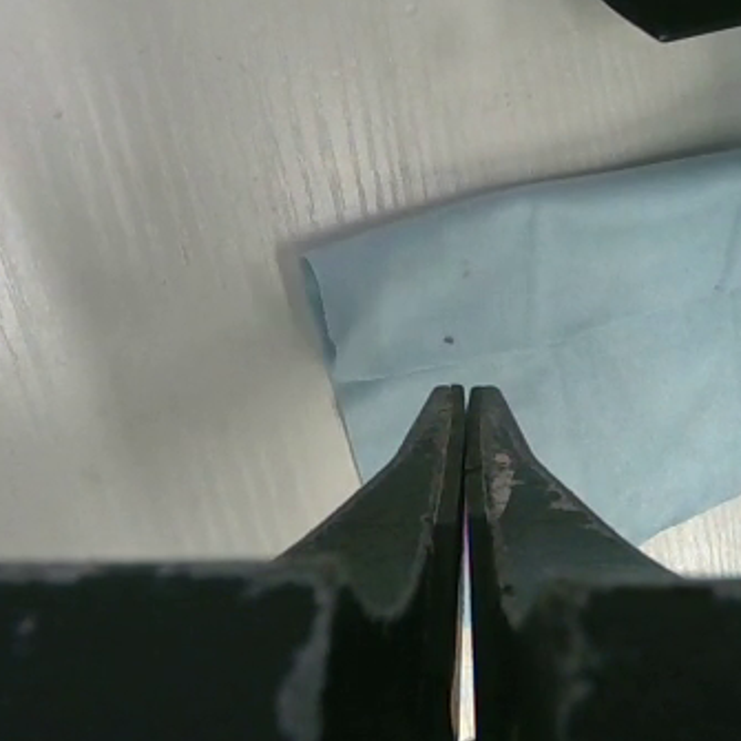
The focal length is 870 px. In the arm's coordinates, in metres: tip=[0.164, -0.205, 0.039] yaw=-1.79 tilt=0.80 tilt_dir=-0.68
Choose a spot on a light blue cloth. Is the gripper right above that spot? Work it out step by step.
Light blue cloth: pixel (644, 317)
Where the gripper would land: (404, 363)
Gap right in the picture ≈ 0.058 m
Gap up in the picture ≈ 0.005 m
Picture right, in the arm's axes = (cos(yaw), sin(yaw)) = (cos(-1.79), sin(-1.79)) = (-0.217, -0.976)
Picture up, in the arm's axes = (-sin(yaw), cos(yaw)) = (0.976, -0.217)
Move = gap right · picture right + gap up · picture up = 0.058 · (-0.217, -0.976) + 0.005 · (0.976, -0.217) = (-0.008, -0.058) m
New position = tip + move = (0.164, -0.205) + (-0.008, -0.058) = (0.156, -0.263) m
Distance to move = √((-0.008)² + (-0.058)²) = 0.059 m
Lined up (within 0.02 m)? 0.059 ≥ 0.02, so no
